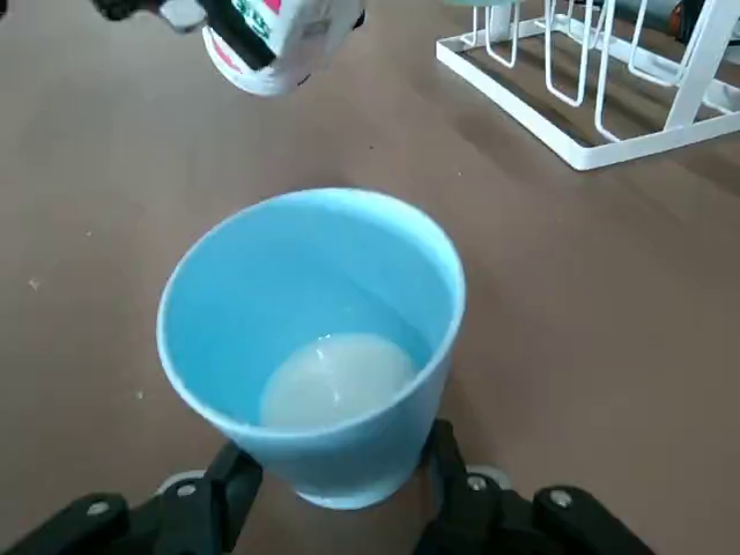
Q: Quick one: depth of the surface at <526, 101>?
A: around 34.5 cm
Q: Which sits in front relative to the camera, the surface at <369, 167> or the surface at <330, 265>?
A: the surface at <330, 265>
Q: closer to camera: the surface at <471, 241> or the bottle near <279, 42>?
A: the bottle near <279, 42>
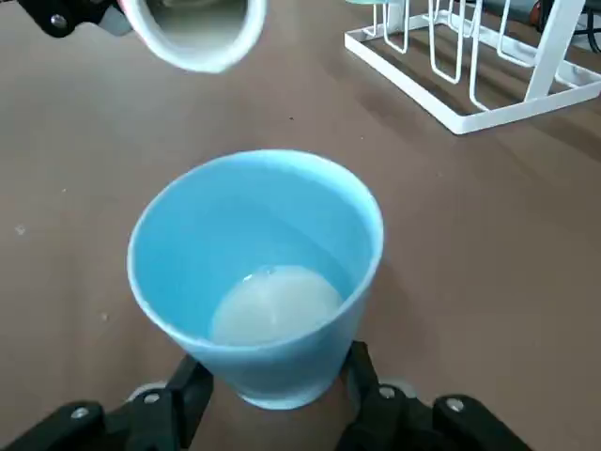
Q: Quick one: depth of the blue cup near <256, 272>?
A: around 17.0 cm
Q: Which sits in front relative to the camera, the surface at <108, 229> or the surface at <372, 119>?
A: the surface at <108, 229>
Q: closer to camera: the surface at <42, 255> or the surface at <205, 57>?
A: the surface at <205, 57>
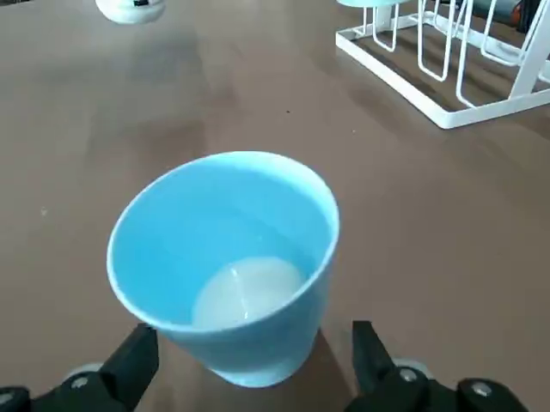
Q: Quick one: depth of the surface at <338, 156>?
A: around 26.4 cm
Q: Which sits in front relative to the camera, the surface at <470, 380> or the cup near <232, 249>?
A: the surface at <470, 380>
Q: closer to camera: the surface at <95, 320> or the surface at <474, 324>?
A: the surface at <474, 324>
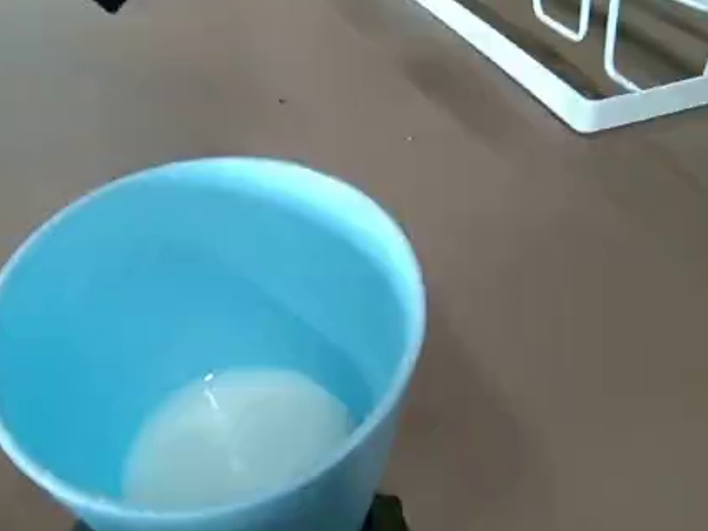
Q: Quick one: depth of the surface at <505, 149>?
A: around 28.5 cm
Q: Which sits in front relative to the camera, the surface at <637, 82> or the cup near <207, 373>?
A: the cup near <207, 373>
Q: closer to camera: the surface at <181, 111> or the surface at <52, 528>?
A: the surface at <52, 528>
